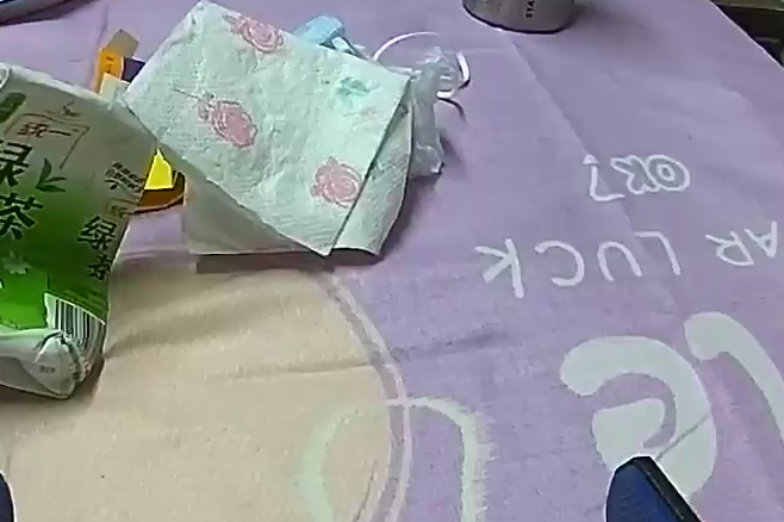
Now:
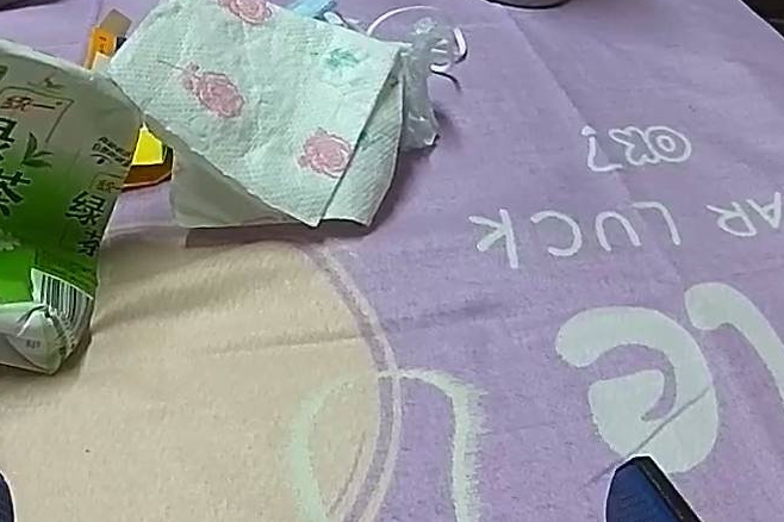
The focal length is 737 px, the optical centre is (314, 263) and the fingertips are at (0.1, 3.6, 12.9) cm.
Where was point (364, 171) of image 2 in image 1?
[373, 200]
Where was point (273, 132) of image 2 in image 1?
[286, 161]
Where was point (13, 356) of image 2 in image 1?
[26, 381]
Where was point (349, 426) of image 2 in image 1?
[361, 453]
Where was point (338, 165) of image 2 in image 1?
[349, 194]
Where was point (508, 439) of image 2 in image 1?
[515, 467]
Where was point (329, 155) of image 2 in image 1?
[340, 185]
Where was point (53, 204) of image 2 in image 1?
[65, 228]
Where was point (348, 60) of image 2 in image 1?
[358, 89]
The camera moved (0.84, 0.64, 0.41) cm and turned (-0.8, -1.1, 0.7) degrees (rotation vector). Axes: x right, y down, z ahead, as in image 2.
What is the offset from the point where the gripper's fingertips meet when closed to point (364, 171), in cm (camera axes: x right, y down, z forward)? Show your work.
In image 1: (373, 200)
Lens distortion: small
With the camera's turn undone = (373, 200) rotated by (0.8, 1.1, -0.7) degrees = (387, 189)
Parallax in x = 387 − 364 = 23 px
Pixels from centre = 387 − 314 = 73 px
Depth = (focal length × move right − pixels from centre × move ahead) / parallax = (737 × 0.84 − 73 × 0.41) / 23 = (619.08 − 29.93) / 23 = 589.15 / 23 = 25.6 cm
Right of the camera = (x − centre x) × depth / focal length = (364 − 314) × 25.6 / 737 = 1.7 cm
Down from the camera = (y − centre y) × depth / focal length = (171 − 263) × 25.6 / 737 = -3.2 cm
Offset = (right, down, depth) − fingertips = (1.7, -3.2, 25.6) − (0.1, 3.6, 12.9) = (1.6, -6.8, 12.7) cm
Would closing now pinch that exact spot? no
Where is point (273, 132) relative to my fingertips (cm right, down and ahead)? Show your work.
In image 1: (286, 161)
Lens distortion: small
With the camera's turn undone = (286, 161) rotated by (0.8, 1.1, -0.7) degrees = (299, 151)
Parallax in x = 299 − 273 = 26 px
Pixels from centre = 299 − 314 = -15 px
Depth = (focal length × move right − pixels from centre × move ahead) / parallax = (737 × 0.84 − (-15) × 0.41) / 26 = (619.08 − (-6.15)) / 26 = 625.23 / 26 = 24.0 cm
Right of the camera = (x − centre x) × depth / focal length = (273 − 314) × 24.0 / 737 = -1.3 cm
Down from the camera = (y − centre y) × depth / focal length = (132 − 263) × 24.0 / 737 = -4.3 cm
Offset = (right, down, depth) − fingertips = (-1.3, -4.3, 24.0) − (0.1, 3.6, 12.9) = (-1.4, -7.9, 11.1) cm
Would closing now pinch that exact spot? no
